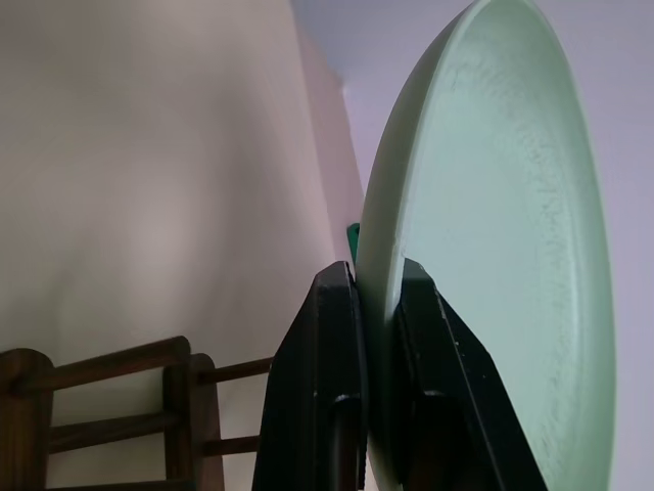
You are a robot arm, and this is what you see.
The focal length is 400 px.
Measured from the camera, the surface at (382, 160) is 8.4 centimetres away.
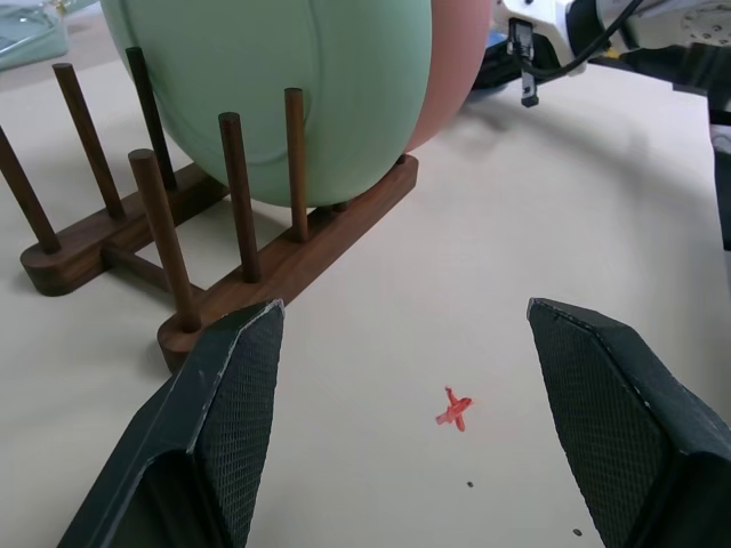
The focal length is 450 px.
Measured from the camera, the surface at (456, 99) is 25.5 centimetres away.
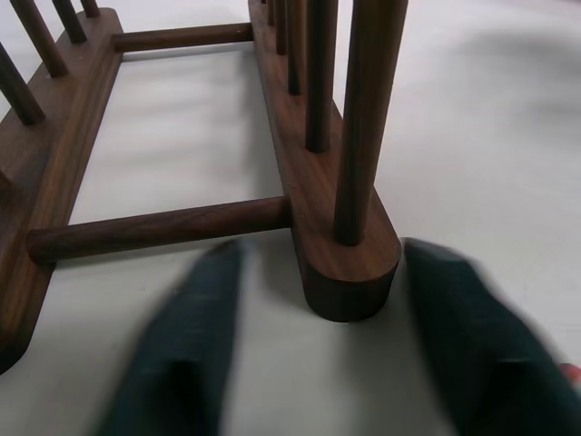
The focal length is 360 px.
Measured from the camera, the surface at (303, 118) is 12.9 centimetres away.
